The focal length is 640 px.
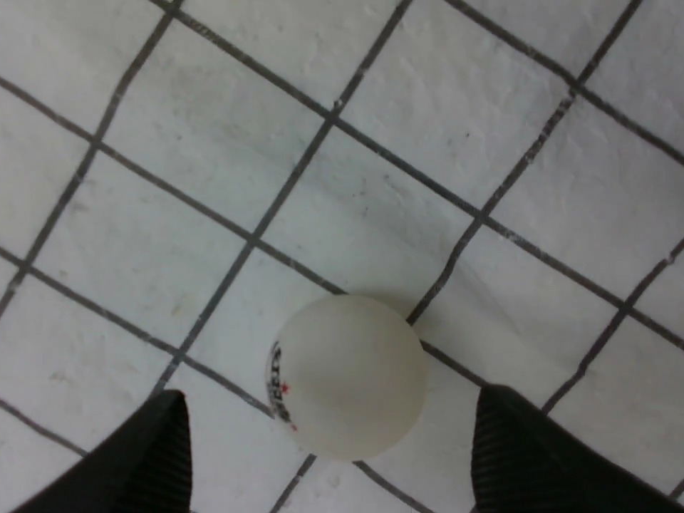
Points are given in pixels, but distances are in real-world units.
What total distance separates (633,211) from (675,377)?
0.050m

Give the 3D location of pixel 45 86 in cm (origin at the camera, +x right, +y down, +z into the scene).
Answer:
(-7.7, -4.4, 16.6)

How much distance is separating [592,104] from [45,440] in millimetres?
178

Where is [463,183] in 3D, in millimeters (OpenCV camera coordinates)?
(32, -19, 173)

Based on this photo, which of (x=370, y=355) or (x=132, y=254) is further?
(x=132, y=254)

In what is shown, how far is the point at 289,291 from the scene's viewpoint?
0.178 metres

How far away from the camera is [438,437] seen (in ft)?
0.616

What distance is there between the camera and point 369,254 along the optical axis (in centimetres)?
17.6

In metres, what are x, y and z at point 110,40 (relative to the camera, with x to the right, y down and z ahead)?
(-0.059, -0.055, 0.164)

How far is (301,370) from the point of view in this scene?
147mm

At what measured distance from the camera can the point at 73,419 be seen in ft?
0.607

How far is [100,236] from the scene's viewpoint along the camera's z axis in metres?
0.174

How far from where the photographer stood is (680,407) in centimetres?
18.7

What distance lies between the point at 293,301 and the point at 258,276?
1.2 cm

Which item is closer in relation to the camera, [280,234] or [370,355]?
[370,355]

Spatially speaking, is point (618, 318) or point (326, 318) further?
point (618, 318)

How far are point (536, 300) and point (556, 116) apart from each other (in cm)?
4.9

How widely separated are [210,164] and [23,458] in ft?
0.343

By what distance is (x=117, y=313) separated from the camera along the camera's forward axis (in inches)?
7.03

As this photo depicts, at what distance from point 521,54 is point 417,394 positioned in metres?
0.089

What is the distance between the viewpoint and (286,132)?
169 mm
